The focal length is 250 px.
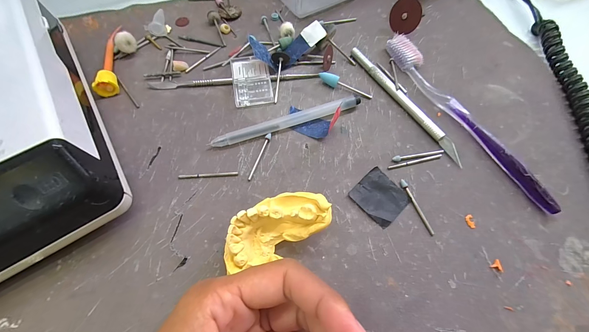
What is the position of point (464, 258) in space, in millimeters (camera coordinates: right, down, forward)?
(112, 61, 166)

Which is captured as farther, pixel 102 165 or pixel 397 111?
pixel 397 111

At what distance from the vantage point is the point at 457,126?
0.21 meters

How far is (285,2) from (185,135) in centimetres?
18.7

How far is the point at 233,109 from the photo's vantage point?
21.6 cm

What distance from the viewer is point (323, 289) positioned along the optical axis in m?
0.11

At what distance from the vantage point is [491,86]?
0.23 m

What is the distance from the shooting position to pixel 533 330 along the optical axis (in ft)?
0.49

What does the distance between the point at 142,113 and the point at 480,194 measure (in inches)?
10.80

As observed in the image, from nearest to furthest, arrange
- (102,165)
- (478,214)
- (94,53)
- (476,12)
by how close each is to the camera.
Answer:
(102,165)
(478,214)
(94,53)
(476,12)

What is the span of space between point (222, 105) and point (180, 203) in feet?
0.29

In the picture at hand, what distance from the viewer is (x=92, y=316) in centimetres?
15.0

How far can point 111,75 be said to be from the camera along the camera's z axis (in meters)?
0.22

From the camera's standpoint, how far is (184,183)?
0.19 m

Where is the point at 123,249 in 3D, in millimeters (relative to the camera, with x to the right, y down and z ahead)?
(-113, 55, 166)

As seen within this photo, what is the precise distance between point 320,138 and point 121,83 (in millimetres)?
183

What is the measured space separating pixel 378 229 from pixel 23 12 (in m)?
0.28

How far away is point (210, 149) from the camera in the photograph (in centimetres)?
19.9

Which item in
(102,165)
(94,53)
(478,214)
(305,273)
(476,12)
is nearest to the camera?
(305,273)

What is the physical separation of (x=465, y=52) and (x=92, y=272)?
35.6 cm

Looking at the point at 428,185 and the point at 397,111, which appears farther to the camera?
the point at 397,111

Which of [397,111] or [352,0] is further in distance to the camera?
[352,0]

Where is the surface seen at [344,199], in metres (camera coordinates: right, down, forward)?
(0.036, 0.024, 0.183)
